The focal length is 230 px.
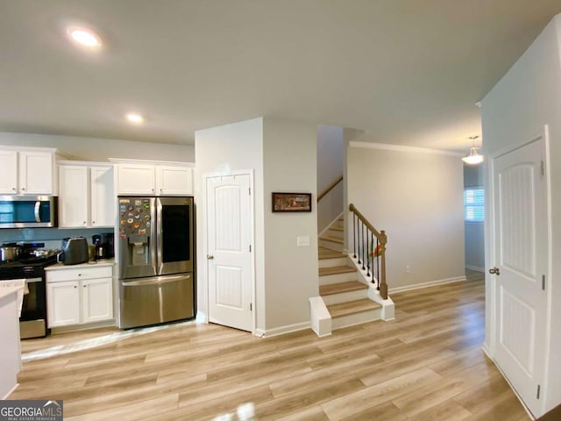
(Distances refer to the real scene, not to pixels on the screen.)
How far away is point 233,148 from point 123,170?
5.17 feet

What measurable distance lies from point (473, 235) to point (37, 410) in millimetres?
7951

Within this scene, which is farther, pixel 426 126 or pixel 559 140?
pixel 426 126

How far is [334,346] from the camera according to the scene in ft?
8.96

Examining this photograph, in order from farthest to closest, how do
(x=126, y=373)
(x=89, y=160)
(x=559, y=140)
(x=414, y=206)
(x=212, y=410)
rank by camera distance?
(x=414, y=206) > (x=89, y=160) > (x=126, y=373) > (x=212, y=410) > (x=559, y=140)

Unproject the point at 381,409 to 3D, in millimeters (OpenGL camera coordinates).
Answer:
(794, -1558, -1841)

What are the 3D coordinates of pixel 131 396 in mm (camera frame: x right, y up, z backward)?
(-1280, -1598, -2021)

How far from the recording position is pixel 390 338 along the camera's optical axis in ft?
9.50

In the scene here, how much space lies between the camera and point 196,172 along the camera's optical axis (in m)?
3.51

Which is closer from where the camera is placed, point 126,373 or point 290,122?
point 126,373

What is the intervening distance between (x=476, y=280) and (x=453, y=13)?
18.5 feet

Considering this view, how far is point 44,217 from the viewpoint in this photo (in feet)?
10.3

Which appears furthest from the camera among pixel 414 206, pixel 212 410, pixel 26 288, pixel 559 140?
pixel 414 206

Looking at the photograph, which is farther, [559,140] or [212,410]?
[212,410]

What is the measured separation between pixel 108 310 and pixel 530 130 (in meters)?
4.90

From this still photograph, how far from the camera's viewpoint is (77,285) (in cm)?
311

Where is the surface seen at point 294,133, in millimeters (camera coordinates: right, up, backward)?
(193, 1022, -3127)

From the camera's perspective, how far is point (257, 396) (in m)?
2.00

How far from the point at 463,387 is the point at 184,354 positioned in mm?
2734

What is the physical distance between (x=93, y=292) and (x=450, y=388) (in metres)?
4.20

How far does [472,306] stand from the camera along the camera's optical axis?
12.4ft

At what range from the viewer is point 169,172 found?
347cm

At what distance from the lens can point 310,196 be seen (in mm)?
3211
